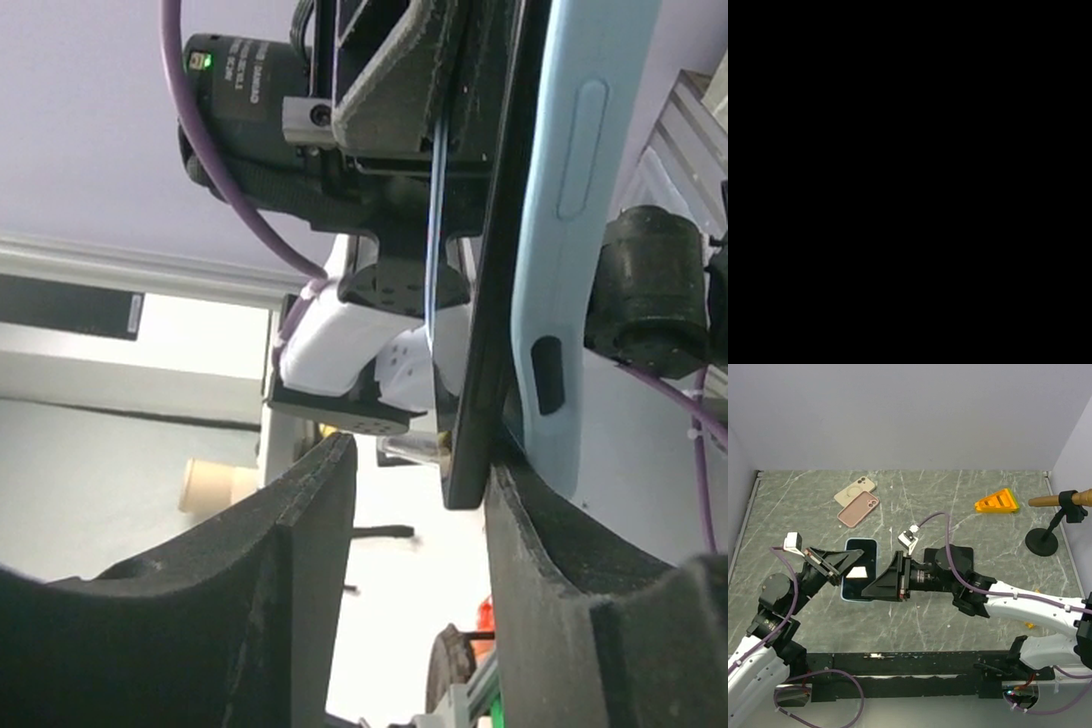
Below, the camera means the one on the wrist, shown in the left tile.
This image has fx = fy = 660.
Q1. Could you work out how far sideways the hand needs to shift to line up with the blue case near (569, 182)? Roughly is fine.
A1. Right 2 cm

